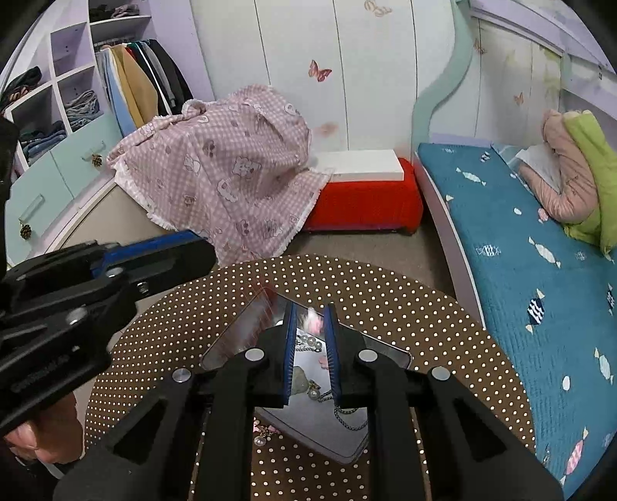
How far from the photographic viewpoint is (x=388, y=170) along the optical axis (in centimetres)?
106.0

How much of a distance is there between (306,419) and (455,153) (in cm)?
135.9

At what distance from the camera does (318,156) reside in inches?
50.70

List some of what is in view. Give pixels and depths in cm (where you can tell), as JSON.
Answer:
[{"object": "shiny metal tray", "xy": [385, 348]}, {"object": "dark chain", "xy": [351, 428]}, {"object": "pink cloth", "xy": [231, 169], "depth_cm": 75.6}, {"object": "round brown polka-dot table", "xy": [424, 308], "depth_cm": 23.8}, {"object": "blue mattress", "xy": [540, 250]}, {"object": "red stool", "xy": [366, 204], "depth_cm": 114.3}]

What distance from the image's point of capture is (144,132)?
2.386 ft

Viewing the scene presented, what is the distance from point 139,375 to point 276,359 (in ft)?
0.922

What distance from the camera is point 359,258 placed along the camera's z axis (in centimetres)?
122.4

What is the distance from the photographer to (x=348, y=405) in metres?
0.067

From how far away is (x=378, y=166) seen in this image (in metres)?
1.104

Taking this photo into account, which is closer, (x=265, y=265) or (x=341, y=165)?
(x=265, y=265)

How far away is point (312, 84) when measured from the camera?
1.042 metres

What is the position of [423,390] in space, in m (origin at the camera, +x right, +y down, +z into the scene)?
(0.039, 0.047, 0.063)

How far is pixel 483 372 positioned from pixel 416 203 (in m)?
1.063

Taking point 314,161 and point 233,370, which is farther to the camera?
point 314,161

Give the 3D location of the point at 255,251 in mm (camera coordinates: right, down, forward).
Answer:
(-201, 1, 885)

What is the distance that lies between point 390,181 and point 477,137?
70.9 cm

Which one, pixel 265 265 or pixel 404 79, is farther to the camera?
pixel 404 79

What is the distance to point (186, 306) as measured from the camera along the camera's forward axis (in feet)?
0.963
